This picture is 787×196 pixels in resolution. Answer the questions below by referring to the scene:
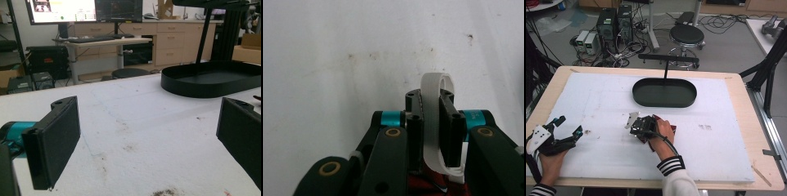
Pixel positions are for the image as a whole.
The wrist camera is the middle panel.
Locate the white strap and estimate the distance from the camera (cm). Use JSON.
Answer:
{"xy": [432, 118], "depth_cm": 9.3}

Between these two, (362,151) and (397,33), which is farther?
(397,33)

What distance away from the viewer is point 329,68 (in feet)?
0.425

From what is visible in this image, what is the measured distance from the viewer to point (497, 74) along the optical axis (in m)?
0.173

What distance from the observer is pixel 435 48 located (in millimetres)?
158

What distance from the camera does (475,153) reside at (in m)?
0.062

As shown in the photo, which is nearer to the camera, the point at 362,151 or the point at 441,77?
the point at 362,151

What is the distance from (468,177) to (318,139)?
3.62 inches

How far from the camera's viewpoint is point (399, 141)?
0.211ft

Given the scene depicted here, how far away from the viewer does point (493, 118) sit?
7.9 centimetres

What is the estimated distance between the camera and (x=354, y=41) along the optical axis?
0.456 feet

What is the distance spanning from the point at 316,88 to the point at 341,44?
38 millimetres

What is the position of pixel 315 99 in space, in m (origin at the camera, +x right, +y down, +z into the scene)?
(-0.051, 0.001, 0.123)

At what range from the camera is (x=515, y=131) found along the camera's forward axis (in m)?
0.163

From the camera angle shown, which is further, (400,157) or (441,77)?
(441,77)

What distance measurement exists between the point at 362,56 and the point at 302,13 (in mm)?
52

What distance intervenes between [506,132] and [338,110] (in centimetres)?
15.1

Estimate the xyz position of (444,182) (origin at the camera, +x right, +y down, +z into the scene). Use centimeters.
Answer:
(2.9, 4.8, 9.9)
